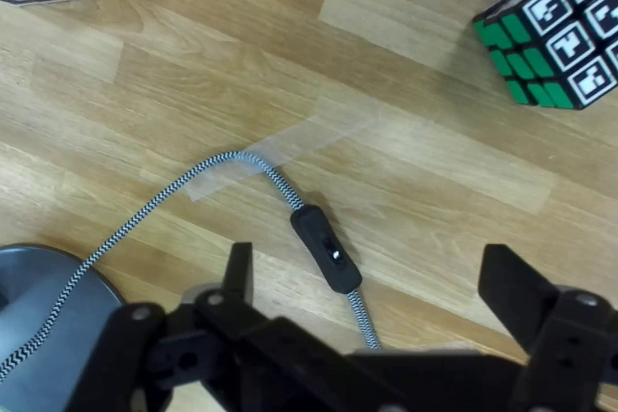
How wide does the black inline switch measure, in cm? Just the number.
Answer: 1.8
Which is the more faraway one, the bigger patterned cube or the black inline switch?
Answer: black inline switch
